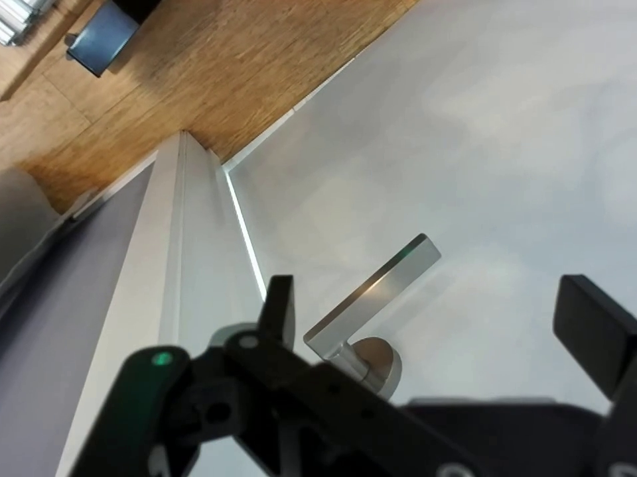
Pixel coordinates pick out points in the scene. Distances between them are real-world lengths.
how far is it the point at (83, 450) to the point at (624, 103)
No need to be exact.
I get 55 cm.
Could you estimate how far the point at (444, 385) is from the camera? No need to be exact.
34 cm or so.
Roughly how far is the point at (314, 392) from the point at (554, 188) in the actual scene? No need to be exact.
About 42 cm apart.
From where this photo was taken, how far away is the point at (112, 410)? No need to be exact.
Around 9 cm.
Which object lies further away from the lens, the point at (169, 365) or the point at (554, 188)?
That would be the point at (554, 188).
